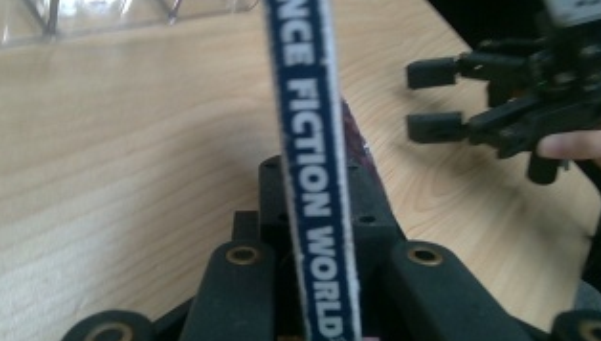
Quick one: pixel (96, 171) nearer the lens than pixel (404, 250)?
no
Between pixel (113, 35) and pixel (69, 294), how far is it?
approx. 15.2 cm
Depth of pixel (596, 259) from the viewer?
approx. 40.3 cm
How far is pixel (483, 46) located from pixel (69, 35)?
approx. 30.3 cm
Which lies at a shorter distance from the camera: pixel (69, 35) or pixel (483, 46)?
pixel (69, 35)
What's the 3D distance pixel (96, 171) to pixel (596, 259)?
approx. 43.2 cm
